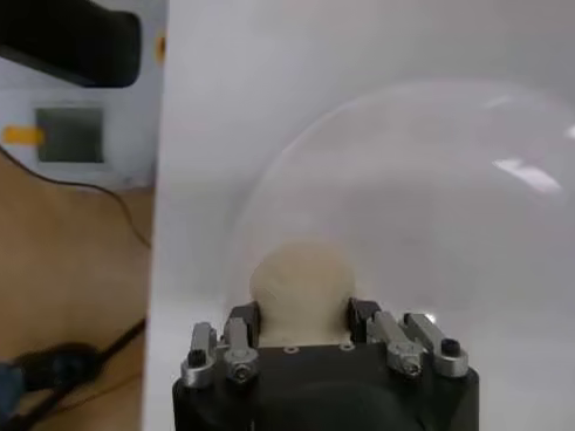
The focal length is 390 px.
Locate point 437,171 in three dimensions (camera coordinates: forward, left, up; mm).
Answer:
(290, -112, 33)

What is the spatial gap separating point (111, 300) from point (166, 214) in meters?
0.952

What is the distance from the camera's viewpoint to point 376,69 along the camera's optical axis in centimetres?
30.8

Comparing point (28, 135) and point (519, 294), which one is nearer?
point (519, 294)

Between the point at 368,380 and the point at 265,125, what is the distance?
0.725 ft

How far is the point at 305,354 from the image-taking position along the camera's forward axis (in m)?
0.158

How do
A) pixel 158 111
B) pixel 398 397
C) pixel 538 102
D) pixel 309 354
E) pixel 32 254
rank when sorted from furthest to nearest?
1. pixel 32 254
2. pixel 158 111
3. pixel 538 102
4. pixel 309 354
5. pixel 398 397

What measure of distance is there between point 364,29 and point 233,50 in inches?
4.22

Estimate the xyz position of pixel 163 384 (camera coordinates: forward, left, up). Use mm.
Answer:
(305, 98, -134)

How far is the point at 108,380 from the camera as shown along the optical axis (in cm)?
108.5

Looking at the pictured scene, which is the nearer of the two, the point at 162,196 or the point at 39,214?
the point at 162,196

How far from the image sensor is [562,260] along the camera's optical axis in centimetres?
28.3

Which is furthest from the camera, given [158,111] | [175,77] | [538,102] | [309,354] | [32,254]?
[32,254]

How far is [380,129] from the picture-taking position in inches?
11.37

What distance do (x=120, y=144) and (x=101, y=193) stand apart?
348mm

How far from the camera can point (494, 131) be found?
28.3 cm

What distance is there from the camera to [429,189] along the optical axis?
292 mm

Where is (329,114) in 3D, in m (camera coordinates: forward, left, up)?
(0.286, -0.031, 0.074)

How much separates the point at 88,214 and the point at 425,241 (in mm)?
1105

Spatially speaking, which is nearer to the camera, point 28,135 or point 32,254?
point 28,135

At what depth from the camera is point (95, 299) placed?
113.7 centimetres

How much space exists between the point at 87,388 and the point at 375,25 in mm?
1194

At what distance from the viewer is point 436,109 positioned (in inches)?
11.22
